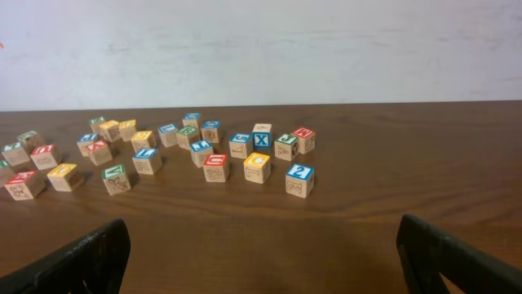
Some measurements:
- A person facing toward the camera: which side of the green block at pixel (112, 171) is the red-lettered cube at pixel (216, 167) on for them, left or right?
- Left.
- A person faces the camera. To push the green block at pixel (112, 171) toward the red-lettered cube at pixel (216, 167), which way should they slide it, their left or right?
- Left.
